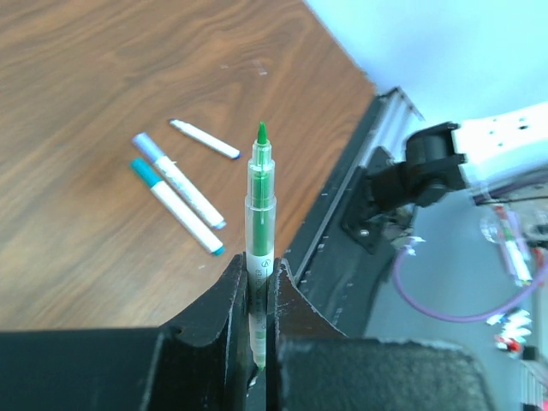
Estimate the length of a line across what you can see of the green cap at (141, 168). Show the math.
Actual size ≈ 3.0 cm
Edges: (134, 159), (155, 183)
Size in pixels = √((155 - 134)² + (183 - 159)²) = 32 px
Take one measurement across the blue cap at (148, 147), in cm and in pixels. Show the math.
Actual size ≈ 3.0 cm
Edges: (136, 135), (159, 158)
Size in pixels = √((159 - 136)² + (158 - 135)²) = 33 px
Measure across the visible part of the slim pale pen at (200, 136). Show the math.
Actual size ≈ 8.5 cm
Edges: (171, 120), (239, 157)
Size in pixels = √((239 - 171)² + (157 - 120)²) = 77 px
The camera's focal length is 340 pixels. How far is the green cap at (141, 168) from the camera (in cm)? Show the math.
Distance from the camera = focal length × actual size / size in pixels = 340 × 3.0 / 32 = 31.9 cm
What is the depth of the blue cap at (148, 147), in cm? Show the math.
Distance from the camera = focal length × actual size / size in pixels = 340 × 3.0 / 33 = 30.9 cm
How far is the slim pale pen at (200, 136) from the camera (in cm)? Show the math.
Distance from the camera = focal length × actual size / size in pixels = 340 × 8.5 / 77 = 37.5 cm
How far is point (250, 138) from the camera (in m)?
0.42
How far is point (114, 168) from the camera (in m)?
0.31
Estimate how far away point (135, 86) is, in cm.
34.6
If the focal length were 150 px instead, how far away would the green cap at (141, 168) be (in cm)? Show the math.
Distance from the camera = focal length × actual size / size in pixels = 150 × 3.0 / 32 = 14.1 cm
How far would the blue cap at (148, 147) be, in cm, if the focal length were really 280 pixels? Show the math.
Distance from the camera = focal length × actual size / size in pixels = 280 × 3.0 / 33 = 25.5 cm
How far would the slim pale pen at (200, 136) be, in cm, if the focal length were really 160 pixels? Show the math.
Distance from the camera = focal length × actual size / size in pixels = 160 × 8.5 / 77 = 17.7 cm
